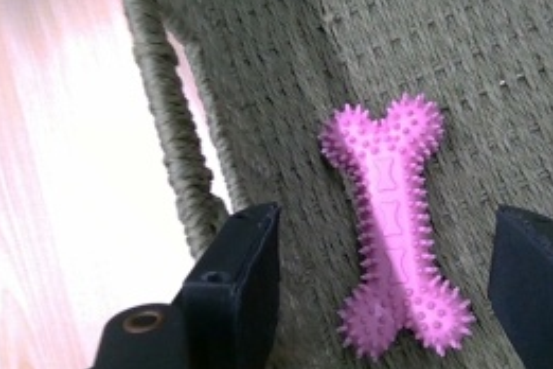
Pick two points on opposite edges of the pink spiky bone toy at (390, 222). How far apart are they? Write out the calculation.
Real size ≈ 9.3 cm
Edge pixels: (374, 120), (407, 328)
Size in pixels = √((407 - 374)² + (328 - 120)²) = 211 px
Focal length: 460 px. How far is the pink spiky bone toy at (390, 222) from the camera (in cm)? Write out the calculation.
Distance from the camera = focal length · real size / size in pixels = 460 · 9.3 / 211 = 20.3 cm
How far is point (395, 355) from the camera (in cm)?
21.8
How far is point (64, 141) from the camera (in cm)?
27.9
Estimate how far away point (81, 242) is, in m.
0.264
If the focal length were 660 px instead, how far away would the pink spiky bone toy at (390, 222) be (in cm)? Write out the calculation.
Distance from the camera = focal length · real size / size in pixels = 660 · 9.3 / 211 = 29.1 cm
